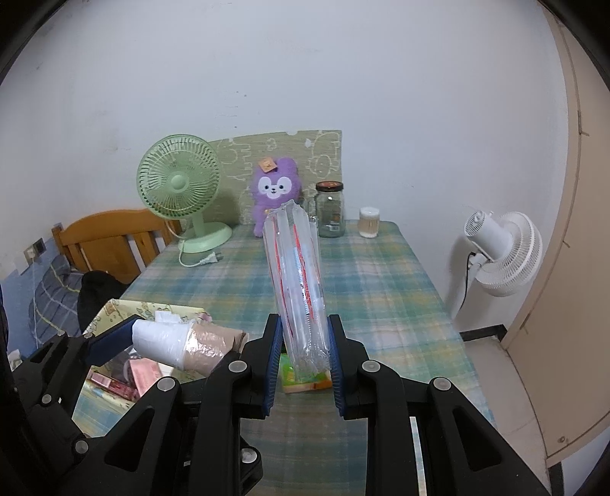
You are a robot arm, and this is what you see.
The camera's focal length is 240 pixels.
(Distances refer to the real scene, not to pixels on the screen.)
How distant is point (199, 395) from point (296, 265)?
3.1 in
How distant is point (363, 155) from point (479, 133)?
17.0 in
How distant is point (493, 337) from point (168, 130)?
73.5 in
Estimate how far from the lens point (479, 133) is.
20.3 in
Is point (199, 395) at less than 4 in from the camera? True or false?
True
